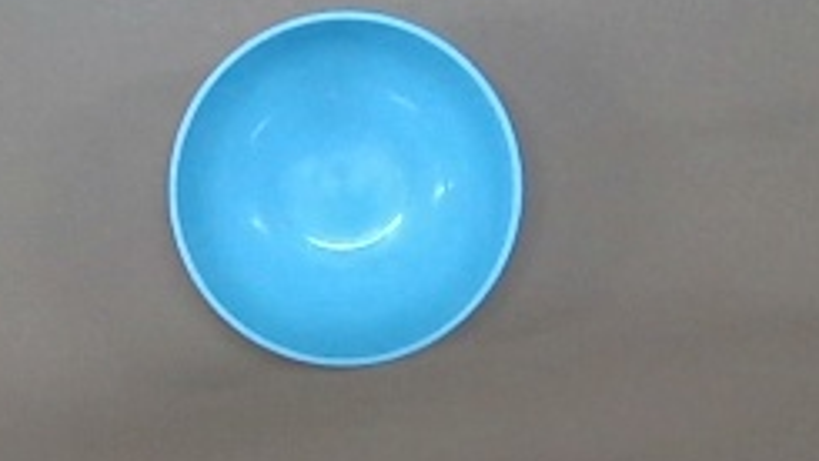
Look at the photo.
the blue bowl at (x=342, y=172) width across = 0.135 m
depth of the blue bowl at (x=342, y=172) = 0.536 m
